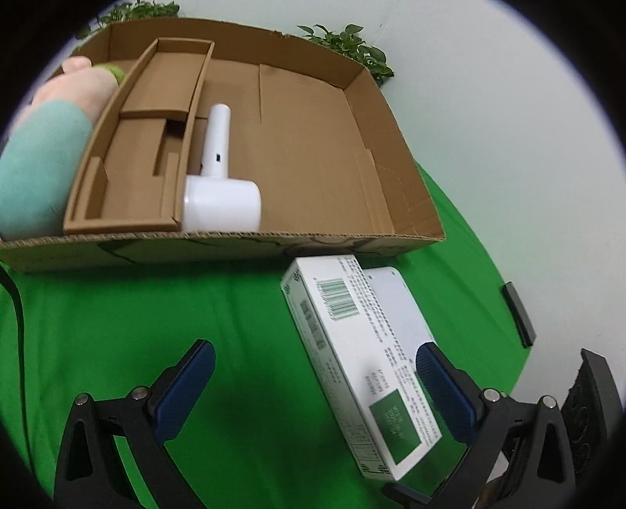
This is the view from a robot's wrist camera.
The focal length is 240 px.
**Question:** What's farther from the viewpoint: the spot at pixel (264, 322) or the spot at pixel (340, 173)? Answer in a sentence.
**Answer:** The spot at pixel (340, 173) is more distant.

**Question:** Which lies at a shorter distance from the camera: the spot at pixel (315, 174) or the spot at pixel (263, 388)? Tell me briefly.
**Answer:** The spot at pixel (263, 388), by the look of it.

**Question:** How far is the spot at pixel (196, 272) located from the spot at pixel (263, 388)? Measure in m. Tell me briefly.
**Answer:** Just about 0.100 m.

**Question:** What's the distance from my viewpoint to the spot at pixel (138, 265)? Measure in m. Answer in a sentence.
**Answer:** Its depth is about 0.150 m.

